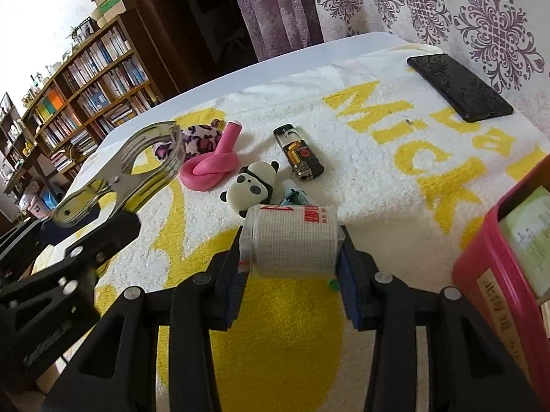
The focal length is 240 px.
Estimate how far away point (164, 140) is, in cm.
14.4
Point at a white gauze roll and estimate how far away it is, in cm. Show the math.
Pixel: (284, 242)
Endpoints: (239, 241), (338, 242)
Apparent size = √((338 − 239)² + (242 − 241)²) = 99 px
True size ≈ 4.3 cm
Distance = focal length × true size / apparent size = 240 × 4.3 / 99 = 10.4 cm
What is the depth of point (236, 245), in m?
0.099
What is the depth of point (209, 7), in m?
2.461
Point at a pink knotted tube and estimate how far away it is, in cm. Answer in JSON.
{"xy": [203, 171], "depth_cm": 21.9}
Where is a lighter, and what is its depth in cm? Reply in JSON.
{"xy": [306, 164], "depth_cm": 19.7}
